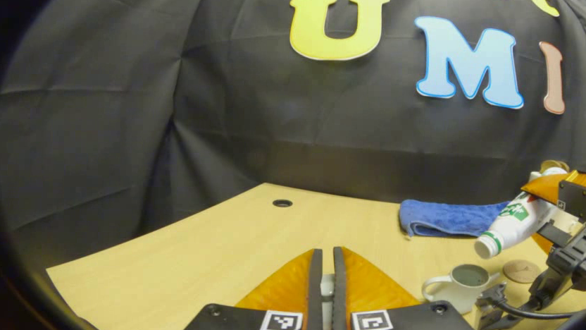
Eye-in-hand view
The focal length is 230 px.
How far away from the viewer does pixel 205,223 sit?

46.5 cm

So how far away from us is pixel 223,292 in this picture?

25.9 cm

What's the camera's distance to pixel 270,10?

66.2 cm

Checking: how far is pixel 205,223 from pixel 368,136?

52.1 cm

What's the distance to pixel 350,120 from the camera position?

64.7 cm

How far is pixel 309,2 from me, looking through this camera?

62.4 cm

